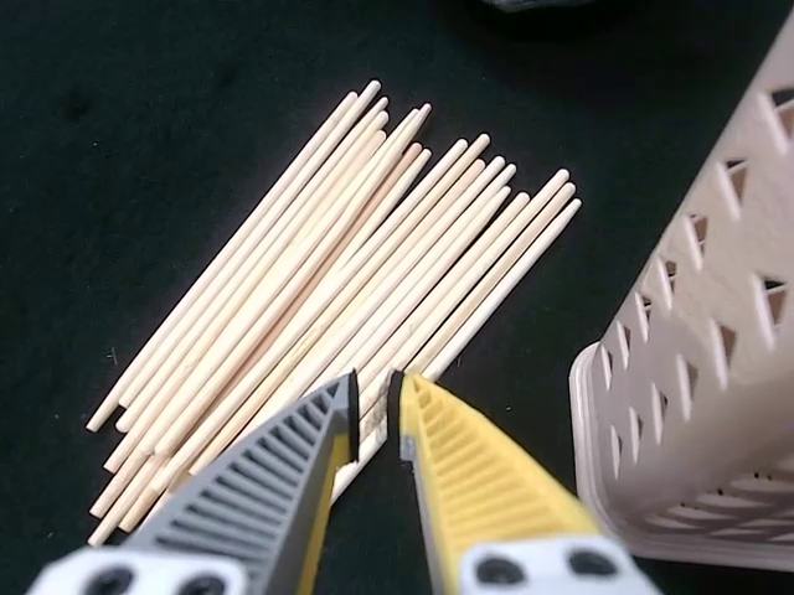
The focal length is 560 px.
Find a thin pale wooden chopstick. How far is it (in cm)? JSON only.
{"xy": [106, 408], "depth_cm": 20.5}
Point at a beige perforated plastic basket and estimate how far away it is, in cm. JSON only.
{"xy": [682, 396], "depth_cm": 12.0}
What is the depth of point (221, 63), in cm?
31.2
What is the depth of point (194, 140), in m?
0.28
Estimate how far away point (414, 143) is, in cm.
27.4
